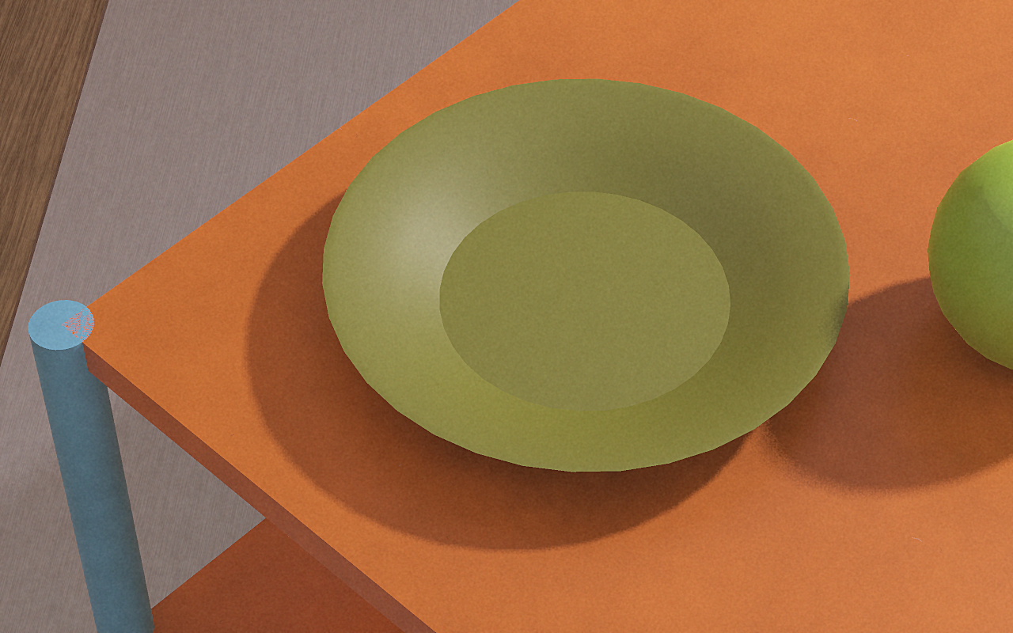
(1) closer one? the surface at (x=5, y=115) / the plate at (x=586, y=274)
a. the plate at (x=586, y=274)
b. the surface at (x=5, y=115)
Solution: a. the plate at (x=586, y=274)
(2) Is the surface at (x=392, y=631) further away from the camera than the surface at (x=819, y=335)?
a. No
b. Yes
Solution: b. Yes
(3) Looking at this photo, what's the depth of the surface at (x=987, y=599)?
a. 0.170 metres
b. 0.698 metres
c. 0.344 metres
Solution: b. 0.698 metres
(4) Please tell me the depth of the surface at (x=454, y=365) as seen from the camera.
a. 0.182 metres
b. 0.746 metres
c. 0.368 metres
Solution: b. 0.746 metres
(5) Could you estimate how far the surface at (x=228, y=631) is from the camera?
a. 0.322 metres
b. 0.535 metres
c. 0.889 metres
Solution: c. 0.889 metres
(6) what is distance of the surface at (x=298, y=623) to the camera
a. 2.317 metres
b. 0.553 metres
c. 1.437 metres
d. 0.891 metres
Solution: d. 0.891 metres
